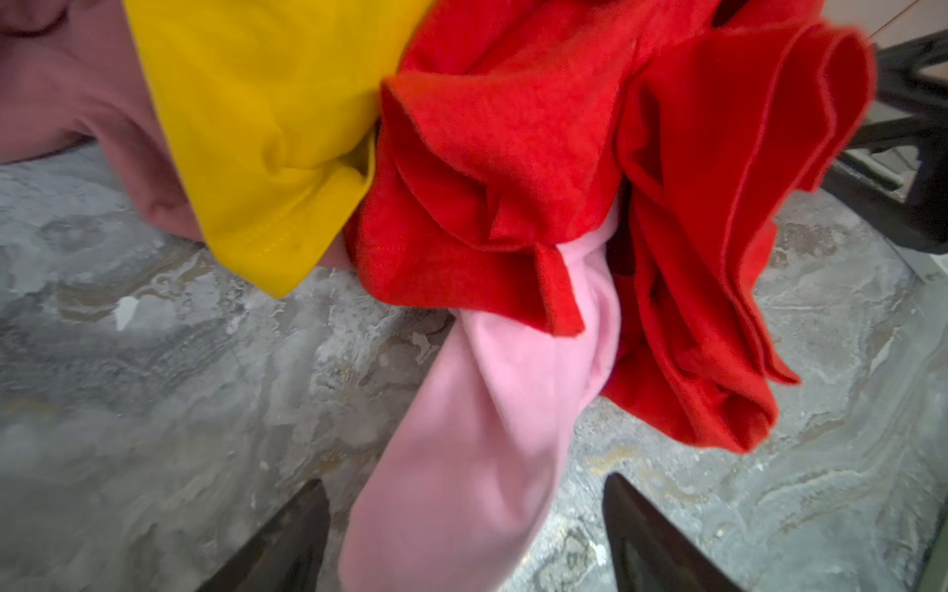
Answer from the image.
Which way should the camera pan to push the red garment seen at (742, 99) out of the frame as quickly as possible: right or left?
left

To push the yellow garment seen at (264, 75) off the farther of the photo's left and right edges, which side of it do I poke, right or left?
left

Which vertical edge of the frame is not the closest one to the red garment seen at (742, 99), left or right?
left

